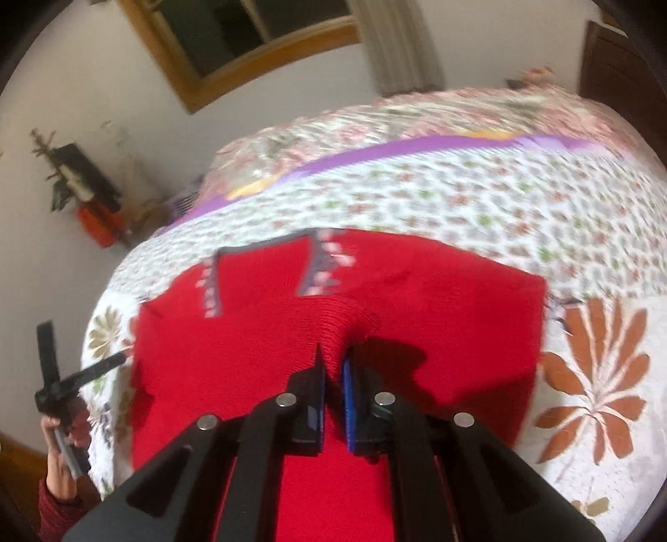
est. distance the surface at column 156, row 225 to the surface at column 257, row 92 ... 1503 millimeters.
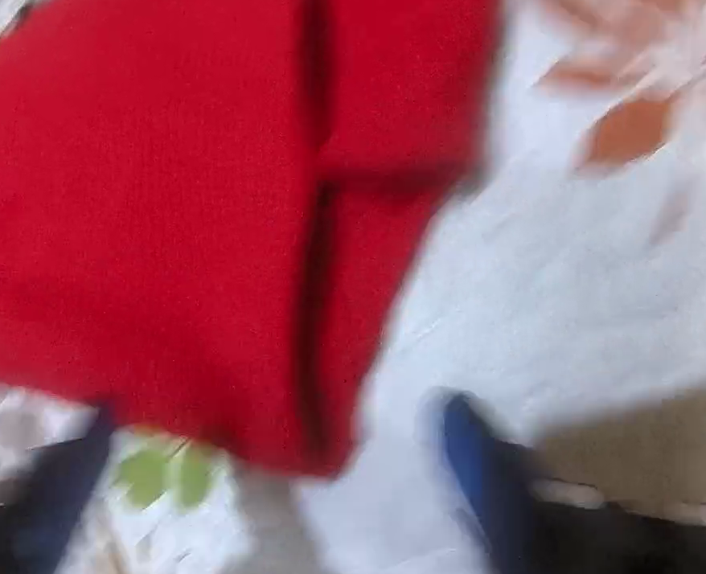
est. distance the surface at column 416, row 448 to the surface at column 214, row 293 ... 82 millimeters.
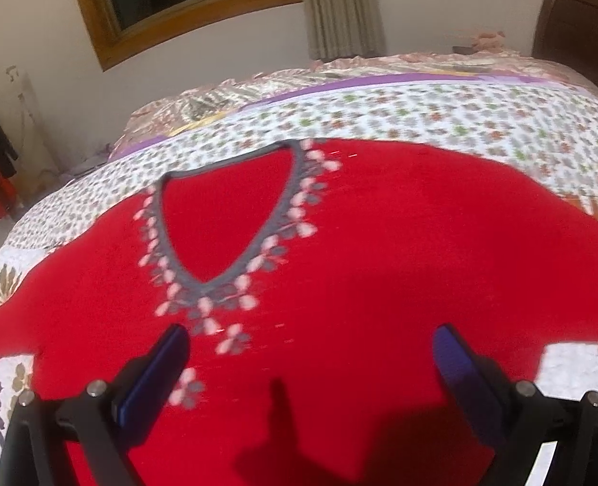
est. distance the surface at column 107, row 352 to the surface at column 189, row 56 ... 1798 millimeters.
